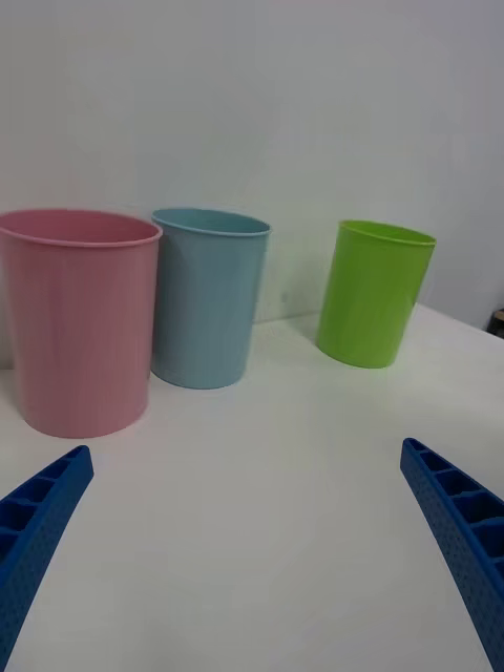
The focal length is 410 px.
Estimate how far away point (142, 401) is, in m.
0.502
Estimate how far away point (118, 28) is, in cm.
47.3
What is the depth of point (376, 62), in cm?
70.2
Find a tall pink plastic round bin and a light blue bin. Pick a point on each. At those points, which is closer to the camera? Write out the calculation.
Tall pink plastic round bin: at (81, 307), depth ≈ 38.7 cm
Light blue bin: at (209, 278), depth ≈ 50.1 cm
Comparison: 38.7 < 50.1
Closer: tall pink plastic round bin
